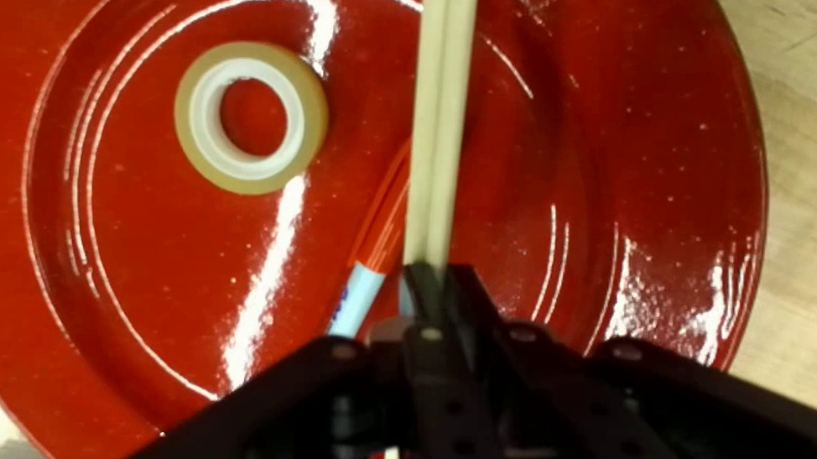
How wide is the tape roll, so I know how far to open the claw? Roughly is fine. Best guess: 47 mm.
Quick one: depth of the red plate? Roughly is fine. The red plate sits about 225 mm away.
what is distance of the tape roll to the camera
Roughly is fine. I'd say 191 mm.
